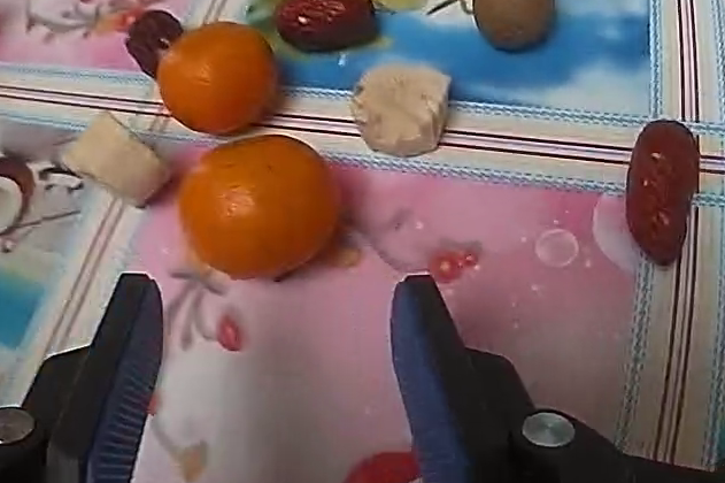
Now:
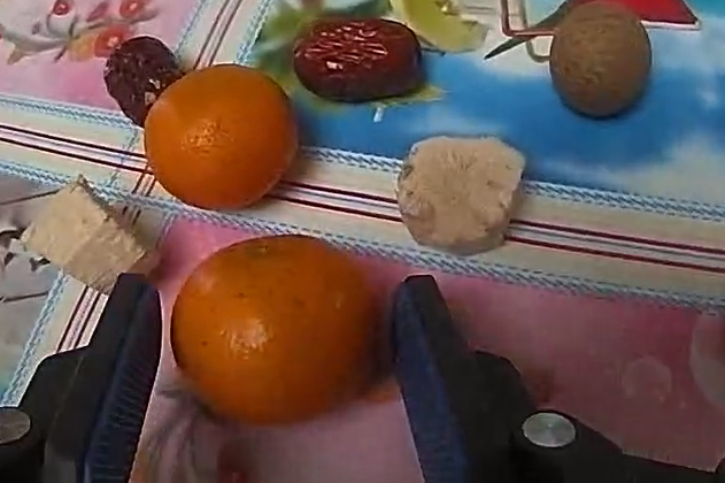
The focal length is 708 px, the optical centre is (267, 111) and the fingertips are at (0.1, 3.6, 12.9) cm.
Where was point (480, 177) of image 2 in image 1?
[415, 92]
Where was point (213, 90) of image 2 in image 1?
[212, 40]
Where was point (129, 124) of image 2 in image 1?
[146, 79]
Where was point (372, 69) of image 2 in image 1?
[334, 21]
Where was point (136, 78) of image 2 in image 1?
[150, 39]
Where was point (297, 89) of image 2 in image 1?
[278, 43]
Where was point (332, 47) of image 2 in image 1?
[302, 7]
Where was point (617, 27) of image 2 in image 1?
out of view
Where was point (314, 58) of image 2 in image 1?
[289, 16]
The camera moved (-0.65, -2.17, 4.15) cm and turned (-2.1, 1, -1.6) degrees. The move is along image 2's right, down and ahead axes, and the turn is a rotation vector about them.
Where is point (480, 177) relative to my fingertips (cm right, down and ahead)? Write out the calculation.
In image 1: (415, 92)
Lens distortion: small
With the camera's turn undone = (415, 92) rotated by (2.1, -1, 1.6) degrees = (403, 70)
Shift in y = 70 - 177 = -107 px
Pixels from centre = 70 - 111 = -41 px
Depth = (focal length × move down - pixels from centre × move ahead) / shift = (708 × (-2.17) - (-41) × 4.15) / (-107) = (-1536.36 - (-170.15)) / (-107) = -1366.21 / (-107) = 12.8 cm
Right of the camera = (x - centre x) × depth / focal length = (480 - 267) × 12.8 / 708 = 3.9 cm
Down from the camera = (y - centre y) × depth / focal length = (177 - 111) × 12.8 / 708 = 1.2 cm
Offset = (right, down, depth) - fingertips = (3.9, 1.2, 12.8) - (0.1, 3.6, 12.9) = (3.8, -2.4, -0.1) cm
Between the fingers? no
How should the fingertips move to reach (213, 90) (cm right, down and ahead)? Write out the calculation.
In image 1: (212, 40)
Lens distortion: small
With the camera's turn undone = (212, 40) rotated by (2.1, -1, 1.6) degrees = (202, 12)
Shift in y = 12 - 90 = -78 px
Pixels from centre = 12 - 111 = -99 px
Depth = (focal length × move down - pixels from centre × move ahead) / shift = (708 × (-2.17) - (-99) × 4.15) / (-78) = (-1536.36 - (-410.85)) / (-78) = -1125.51 / (-78) = 14.4 cm
Right of the camera = (x - centre x) × depth / focal length = (213 - 267) × 14.4 / 708 = -1.1 cm
Down from the camera = (y - centre y) × depth / focal length = (90 - 111) × 14.4 / 708 = -0.4 cm
Offset = (right, down, depth) - fingertips = (-1.1, -0.4, 14.4) - (0.1, 3.6, 12.9) = (-1.2, -4.0, 1.5) cm
Between the fingers? no
